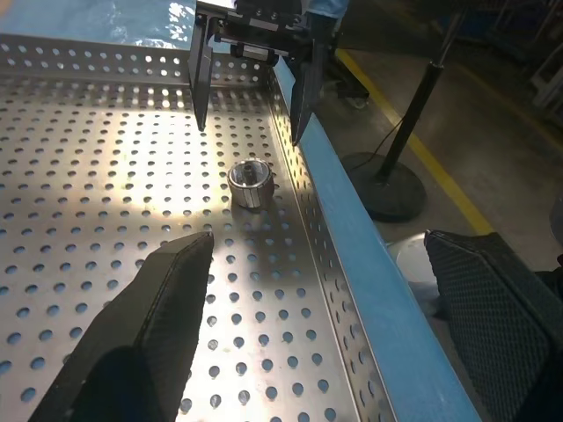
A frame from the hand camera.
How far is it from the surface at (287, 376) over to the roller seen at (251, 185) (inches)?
roughly 5.2 in
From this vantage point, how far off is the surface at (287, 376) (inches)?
The depth is 7.4 in.
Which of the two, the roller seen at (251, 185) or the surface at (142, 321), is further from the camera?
The more distant is the roller seen at (251, 185).
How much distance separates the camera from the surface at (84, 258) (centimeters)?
Estimated at 22.1 cm.
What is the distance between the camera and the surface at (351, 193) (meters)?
I'd estimate 0.307 m.
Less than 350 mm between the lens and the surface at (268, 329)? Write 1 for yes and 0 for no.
1
